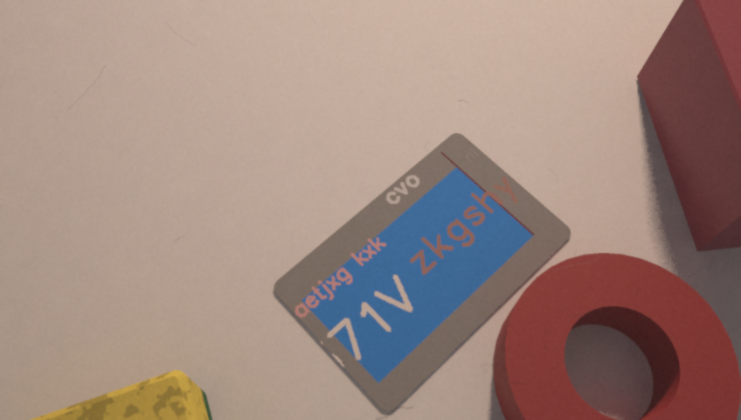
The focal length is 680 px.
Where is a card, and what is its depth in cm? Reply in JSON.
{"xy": [420, 269], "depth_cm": 21.9}
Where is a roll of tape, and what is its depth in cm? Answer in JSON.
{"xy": [628, 308], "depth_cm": 19.6}
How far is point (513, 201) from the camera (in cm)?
23.0
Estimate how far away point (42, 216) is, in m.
0.226
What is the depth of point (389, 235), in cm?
22.4
